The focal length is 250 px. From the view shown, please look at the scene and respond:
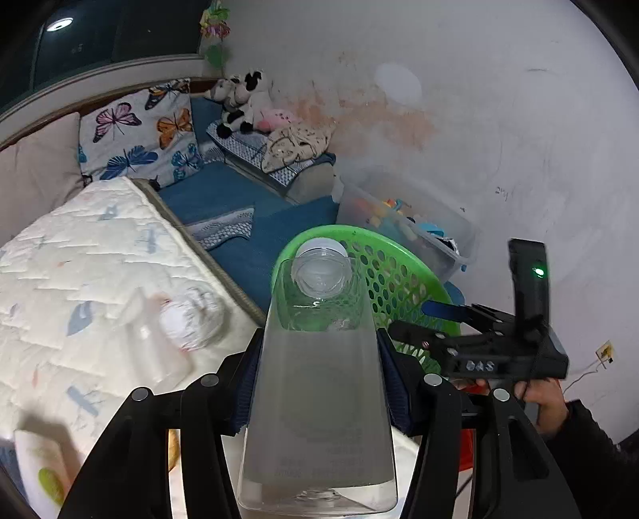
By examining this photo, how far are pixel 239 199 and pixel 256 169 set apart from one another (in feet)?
0.534

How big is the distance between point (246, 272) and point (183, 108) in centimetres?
84.9

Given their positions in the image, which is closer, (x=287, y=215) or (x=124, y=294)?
(x=124, y=294)

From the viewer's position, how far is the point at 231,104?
975 mm

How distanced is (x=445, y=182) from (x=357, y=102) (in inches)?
18.26

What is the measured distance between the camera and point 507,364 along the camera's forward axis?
0.125m

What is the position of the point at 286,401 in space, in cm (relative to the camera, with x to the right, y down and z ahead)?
(-1.2, 4.8, 8.1)

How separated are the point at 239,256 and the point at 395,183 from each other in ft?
2.035

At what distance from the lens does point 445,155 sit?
69.9 centimetres

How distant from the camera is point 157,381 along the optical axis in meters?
0.162

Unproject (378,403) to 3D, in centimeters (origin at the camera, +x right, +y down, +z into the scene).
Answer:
(2.2, 4.9, 8.1)

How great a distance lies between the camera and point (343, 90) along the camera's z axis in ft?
2.626

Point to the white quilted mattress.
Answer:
(80, 259)

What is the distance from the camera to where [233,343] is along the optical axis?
0.211m

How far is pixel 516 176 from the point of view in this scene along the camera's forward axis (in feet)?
1.843

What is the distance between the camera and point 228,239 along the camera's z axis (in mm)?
721

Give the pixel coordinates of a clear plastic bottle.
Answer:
[320,399]

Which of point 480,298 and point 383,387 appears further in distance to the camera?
point 480,298

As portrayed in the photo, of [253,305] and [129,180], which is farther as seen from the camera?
[129,180]

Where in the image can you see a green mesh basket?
[399, 279]
